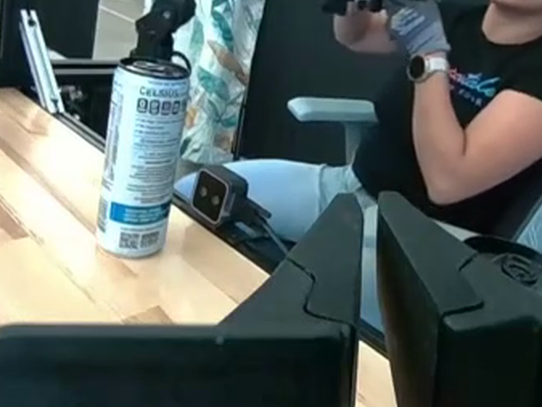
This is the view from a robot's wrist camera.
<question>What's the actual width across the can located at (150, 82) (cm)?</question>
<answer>About 5.6 cm, judging by the image.</answer>
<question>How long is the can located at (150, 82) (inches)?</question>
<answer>Around 6.3 in, longest side.</answer>
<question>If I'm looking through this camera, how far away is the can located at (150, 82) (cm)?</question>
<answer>39.2 cm.</answer>
